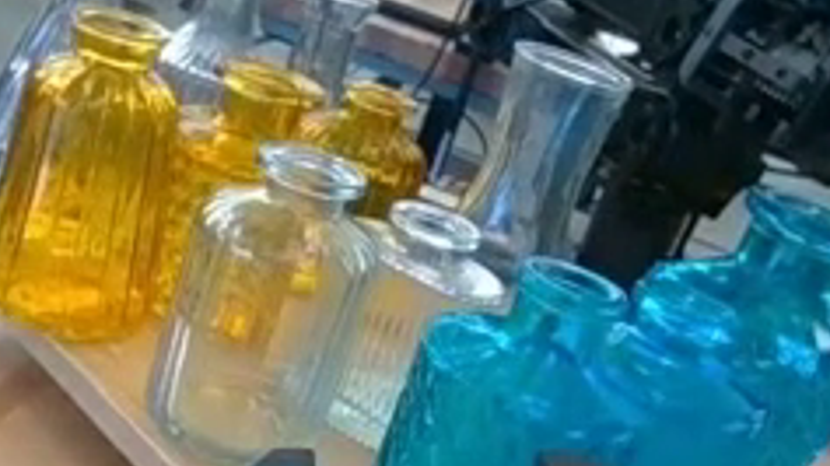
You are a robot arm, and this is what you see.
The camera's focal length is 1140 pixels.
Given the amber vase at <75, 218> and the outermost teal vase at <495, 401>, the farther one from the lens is the amber vase.
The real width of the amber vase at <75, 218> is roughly 54 mm.
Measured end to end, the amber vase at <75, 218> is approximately 116 mm.
